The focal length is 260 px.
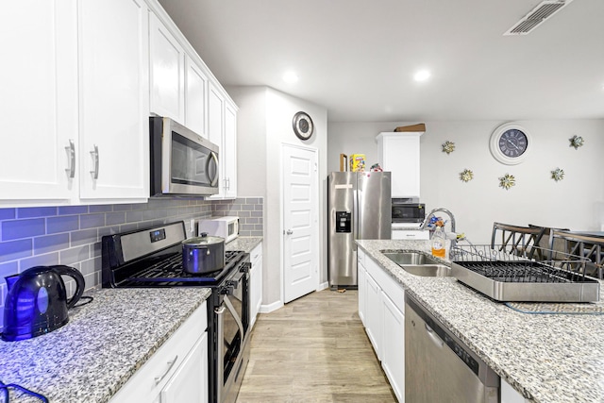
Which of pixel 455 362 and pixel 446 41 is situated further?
pixel 446 41

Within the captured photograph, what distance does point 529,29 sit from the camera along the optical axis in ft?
6.73

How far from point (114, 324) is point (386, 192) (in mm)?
3469

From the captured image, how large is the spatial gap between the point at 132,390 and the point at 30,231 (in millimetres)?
758

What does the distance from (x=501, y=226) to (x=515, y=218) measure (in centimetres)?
288

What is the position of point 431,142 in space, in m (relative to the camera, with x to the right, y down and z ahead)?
(2.28, -1.03, 4.65)

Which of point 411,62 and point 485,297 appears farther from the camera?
point 411,62

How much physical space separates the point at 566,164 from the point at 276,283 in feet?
17.7

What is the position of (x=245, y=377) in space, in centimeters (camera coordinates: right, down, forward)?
(-41, 130, 195)

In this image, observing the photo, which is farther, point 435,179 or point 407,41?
point 435,179

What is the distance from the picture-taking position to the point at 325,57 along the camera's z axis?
8.04 feet

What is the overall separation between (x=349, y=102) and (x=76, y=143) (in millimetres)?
3321

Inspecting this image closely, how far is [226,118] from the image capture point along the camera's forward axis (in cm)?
259

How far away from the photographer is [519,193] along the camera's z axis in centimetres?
465

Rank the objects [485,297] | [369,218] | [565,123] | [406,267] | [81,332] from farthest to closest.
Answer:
[565,123]
[369,218]
[406,267]
[485,297]
[81,332]

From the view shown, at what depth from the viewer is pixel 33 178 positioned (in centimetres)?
74

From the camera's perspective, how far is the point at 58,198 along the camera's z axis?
2.70 feet

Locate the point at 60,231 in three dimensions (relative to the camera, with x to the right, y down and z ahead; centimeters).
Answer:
(-104, 13, 114)

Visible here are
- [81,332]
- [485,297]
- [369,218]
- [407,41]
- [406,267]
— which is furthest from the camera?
[369,218]

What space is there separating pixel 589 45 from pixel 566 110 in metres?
2.46

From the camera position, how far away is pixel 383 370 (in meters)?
1.89

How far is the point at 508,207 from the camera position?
4.65 meters

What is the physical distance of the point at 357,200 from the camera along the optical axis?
3793mm
